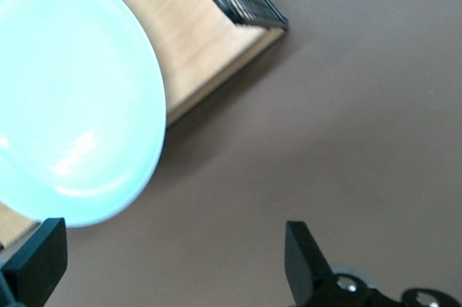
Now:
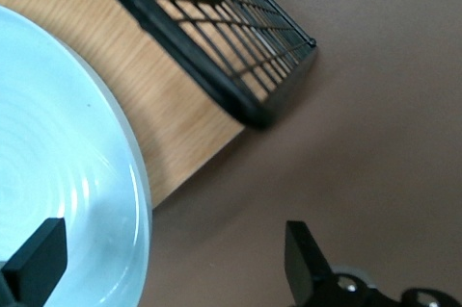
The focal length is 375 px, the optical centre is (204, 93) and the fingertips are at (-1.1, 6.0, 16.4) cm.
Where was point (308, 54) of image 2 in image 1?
[280, 28]
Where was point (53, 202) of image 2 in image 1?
[94, 106]
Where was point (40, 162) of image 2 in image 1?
[88, 78]
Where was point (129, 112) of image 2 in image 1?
[155, 46]
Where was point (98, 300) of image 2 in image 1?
[114, 183]
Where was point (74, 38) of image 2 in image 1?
out of view
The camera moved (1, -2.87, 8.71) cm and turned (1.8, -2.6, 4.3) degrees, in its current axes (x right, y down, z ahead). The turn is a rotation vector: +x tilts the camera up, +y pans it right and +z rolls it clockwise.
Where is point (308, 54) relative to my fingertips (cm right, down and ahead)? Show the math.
Same point in image 1: (280, 28)
Lens distortion: small
Without the rotation = (280, 28) rotated by (-1.8, 2.6, -4.3) degrees = (293, 33)
Disparity in y = 33 - 54 = -21 px
Pixels from centre = 33 - 93 = -60 px
Depth = (focal length * move down - pixels from centre * move ahead) / disparity = (375 * (-2.87) - (-60) * 8.71) / (-21) = (-1076.25 - (-522.6)) / (-21) = -553.65 / (-21) = 26.4 cm
Right of the camera = (x - centre x) * depth / focal length = (308 - 204) * 26.4 / 375 = 7.3 cm
Down from the camera = (y - centre y) * depth / focal length = (54 - 93) * 26.4 / 375 = -2.7 cm
Offset = (right, down, depth) - fingertips = (7.3, -2.7, 26.4) - (-1.1, 6.0, 16.4) = (8.4, -8.7, 10.0) cm
Is that point where the fingertips would close? no
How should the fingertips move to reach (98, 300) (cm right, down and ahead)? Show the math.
Same point in image 1: (114, 183)
Lens distortion: small
Without the rotation = (114, 183) rotated by (-1.8, 2.6, -4.3) degrees = (139, 201)
Disparity in y = 201 - 300 = -99 px
Pixels from centre = 201 - 93 = 108 px
Depth = (focal length * move down - pixels from centre * move ahead) / disparity = (375 * (-2.87) - 108 * 8.71) / (-99) = (-1076.25 - 940.68) / (-99) = -2016.93 / (-99) = 20.4 cm
Right of the camera = (x - centre x) * depth / focal length = (98 - 204) * 20.4 / 375 = -5.8 cm
Down from the camera = (y - centre y) * depth / focal length = (300 - 93) * 20.4 / 375 = 11.3 cm
Offset = (right, down, depth) - fingertips = (-5.8, 11.3, 20.4) - (-1.1, 6.0, 16.4) = (-4.7, 5.3, 4.0) cm
Is that point where the fingertips would close? no
